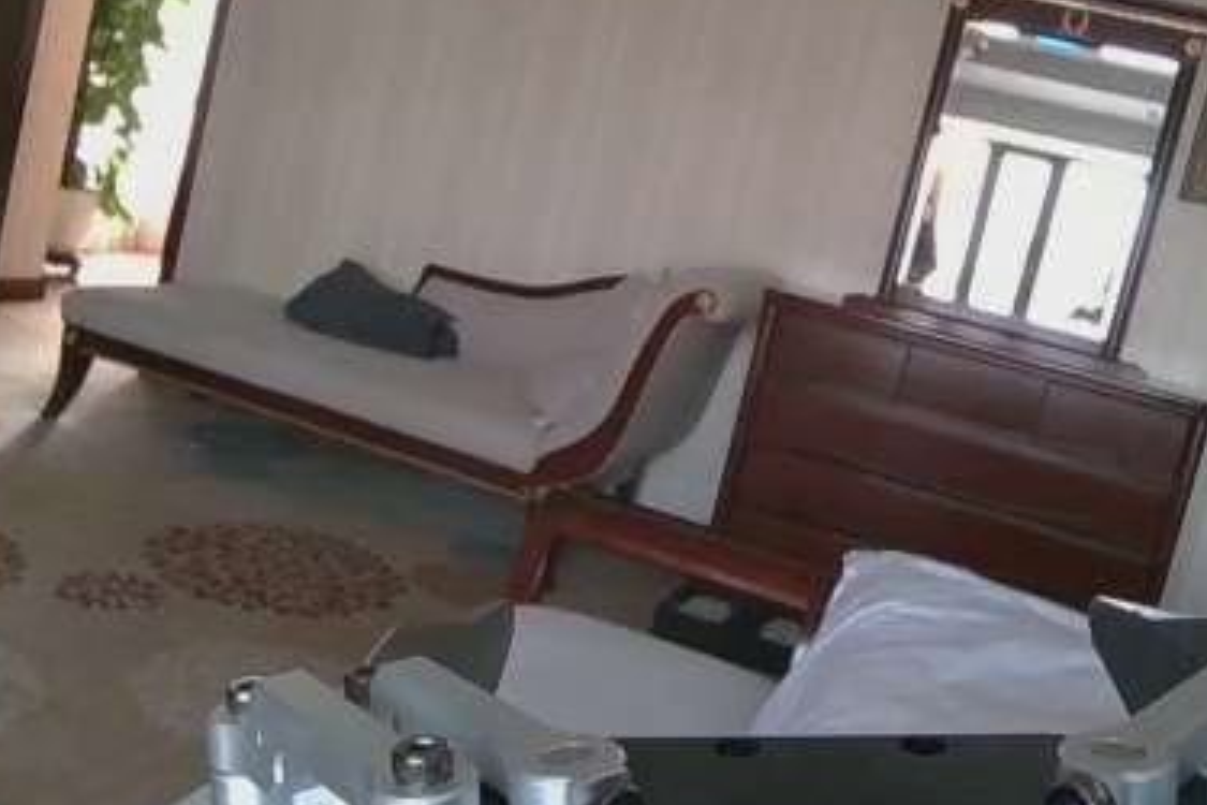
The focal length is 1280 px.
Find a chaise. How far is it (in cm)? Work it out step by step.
Position in the image: (577, 381)
Edges: (60, 372), (710, 386)
Apparent span = √((710 − 60)² + (386 − 372)²) = 650 px
True span ≈ 181.3 cm
Distance from the camera = focal length × true span / apparent span = 1280 × 181.3 / 650 = 357.0 cm
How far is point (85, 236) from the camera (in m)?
5.218
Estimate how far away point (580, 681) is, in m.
1.581
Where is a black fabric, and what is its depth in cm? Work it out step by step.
Position in the image: (339, 304)
Edges: (302, 289), (452, 326)
Apparent span = √((452 − 302)² + (326 − 289)²) = 154 px
True span ≈ 44.8 cm
Distance from the camera = focal length × true span / apparent span = 1280 × 44.8 / 154 = 372.4 cm
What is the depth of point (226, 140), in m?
4.162
